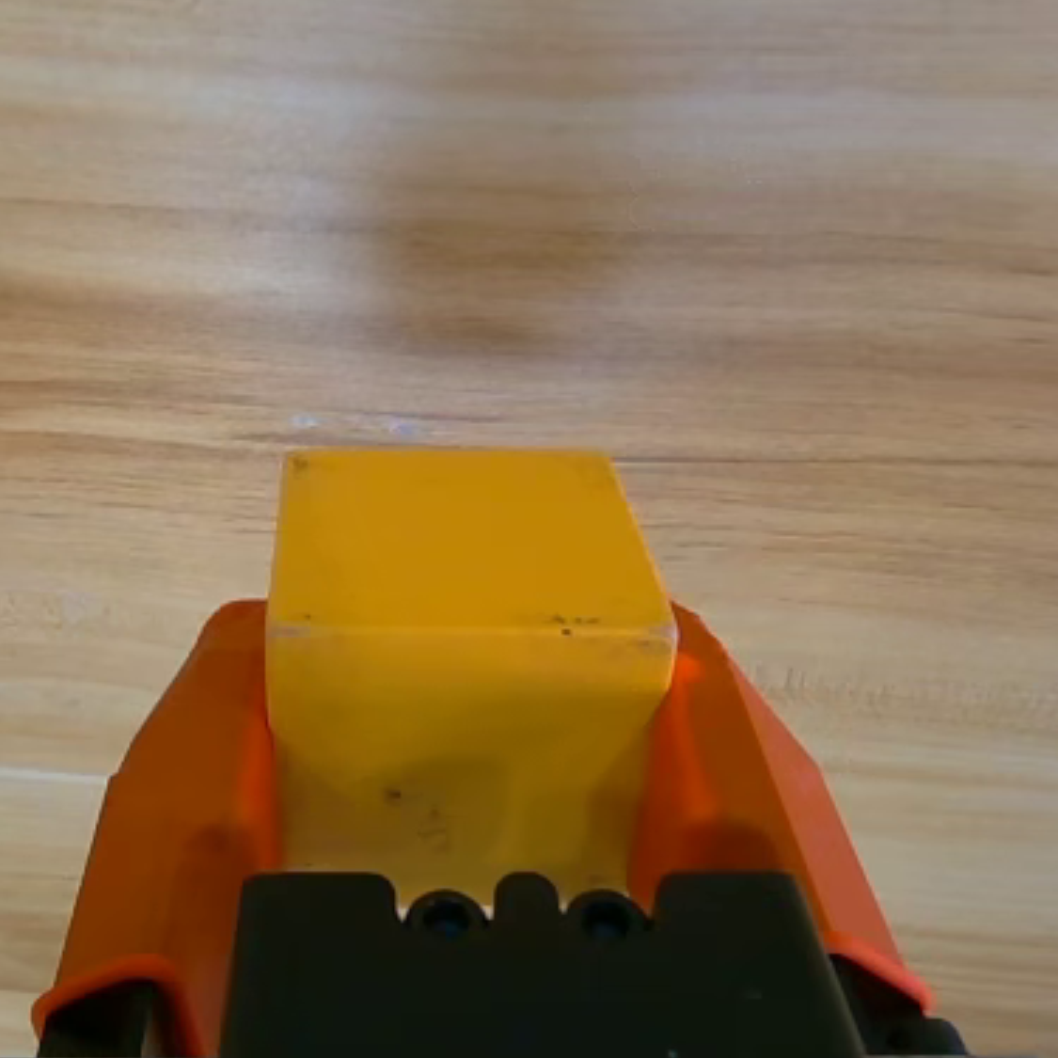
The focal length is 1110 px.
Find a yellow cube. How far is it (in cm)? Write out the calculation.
Pixel: (472, 633)
Edge pixels: (269, 674), (670, 674)
Apparent span = 670 − 269 = 401 px
Actual span ≈ 4.1 cm
Distance from the camera = focal length × actual span / apparent span = 1110 × 4.1 / 401 = 11.3 cm
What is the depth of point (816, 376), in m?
0.200
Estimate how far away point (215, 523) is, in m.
0.227
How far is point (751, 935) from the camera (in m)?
0.078
